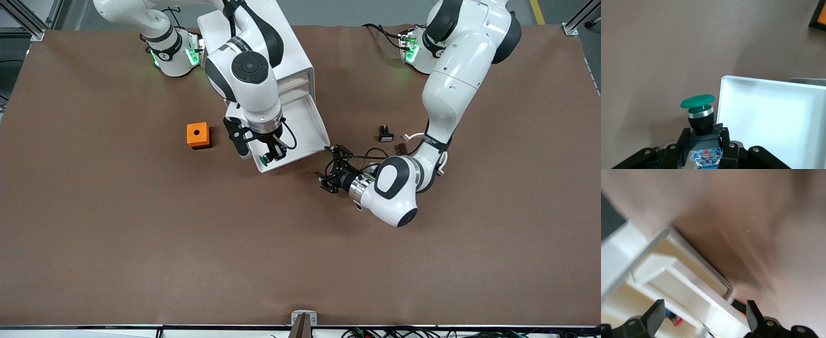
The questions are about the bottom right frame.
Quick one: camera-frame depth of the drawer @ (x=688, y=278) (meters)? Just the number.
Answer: 0.185
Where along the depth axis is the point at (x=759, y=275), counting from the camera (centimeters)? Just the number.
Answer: 26.7
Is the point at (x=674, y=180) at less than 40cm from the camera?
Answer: yes
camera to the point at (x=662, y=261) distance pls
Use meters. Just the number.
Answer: 0.213
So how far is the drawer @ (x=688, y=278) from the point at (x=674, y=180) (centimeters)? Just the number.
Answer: 14.2
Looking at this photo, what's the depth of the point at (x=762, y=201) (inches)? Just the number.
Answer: 5.4
